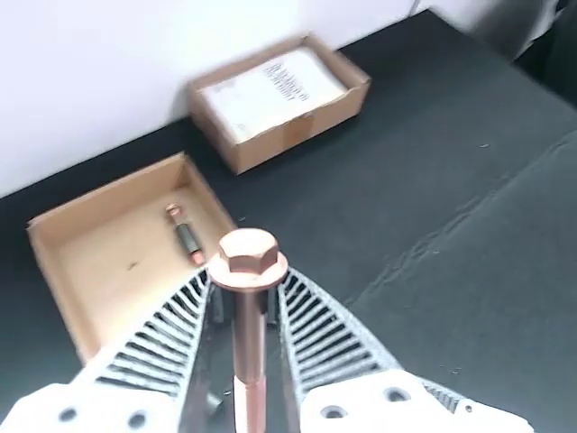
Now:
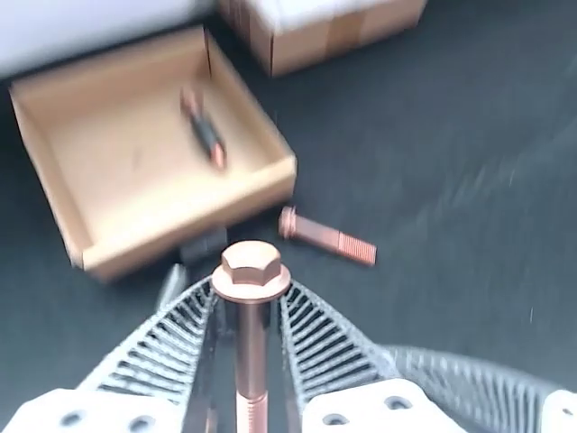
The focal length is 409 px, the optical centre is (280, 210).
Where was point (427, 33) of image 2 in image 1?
[368, 122]
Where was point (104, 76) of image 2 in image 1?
[100, 200]
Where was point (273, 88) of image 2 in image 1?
[242, 187]
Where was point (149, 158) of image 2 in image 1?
[142, 262]
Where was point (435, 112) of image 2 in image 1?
[378, 193]
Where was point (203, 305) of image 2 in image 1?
on the gripper
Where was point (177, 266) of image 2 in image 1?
hidden
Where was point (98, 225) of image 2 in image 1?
[104, 327]
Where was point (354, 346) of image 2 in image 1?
on the gripper
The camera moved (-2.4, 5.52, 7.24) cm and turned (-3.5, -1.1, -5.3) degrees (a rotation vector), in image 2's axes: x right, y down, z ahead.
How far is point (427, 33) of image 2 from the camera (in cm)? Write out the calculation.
Same point in image 1: (368, 122)
Lens distortion: small
Corrected for the turn = (368, 122) rotated by (3.5, 1.1, 5.3) degrees = (387, 104)
Parallax in y = 104 - 33 = 71 px
Pixels from centre = 104 - 210 = -106 px
Depth = (focal length * move down - pixels from centre * move ahead) / parallax = (409 * 5.52 - (-106) * 7.24) / 71 = (2257.68 - (-767.44)) / 71 = 3025.12 / 71 = 42.6 cm
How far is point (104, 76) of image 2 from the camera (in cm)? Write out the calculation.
Same point in image 1: (100, 200)
Lens distortion: small
Corrected for the turn = (100, 200) rotated by (3.5, 1.1, 5.3) degrees = (111, 159)
Parallax in y = 159 - 76 = 83 px
Pixels from centre = 159 - 210 = -51 px
Depth = (focal length * move down - pixels from centre * move ahead) / parallax = (409 * 5.52 - (-51) * 7.24) / 83 = (2257.68 - (-369.24)) / 83 = 2626.92 / 83 = 31.6 cm
